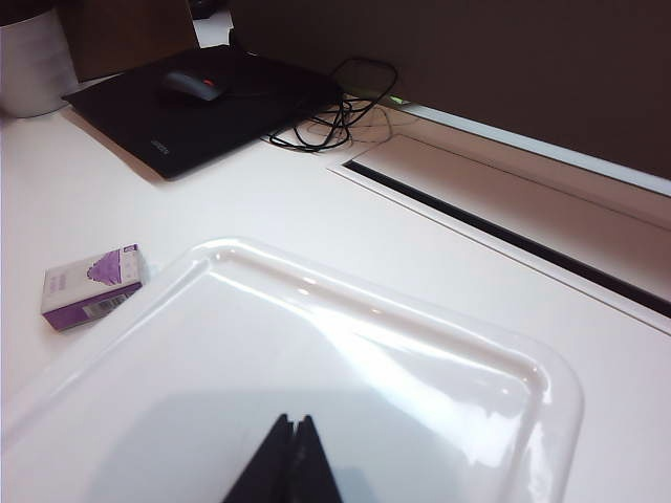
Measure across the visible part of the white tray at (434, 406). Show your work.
Real span ≈ 35.6 cm
Opposite edges: (48, 370), (570, 370)
Span in the image = 570 - 48 = 522 px
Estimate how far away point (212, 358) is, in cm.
33.6
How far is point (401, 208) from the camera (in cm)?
44.8
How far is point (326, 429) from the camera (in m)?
0.286
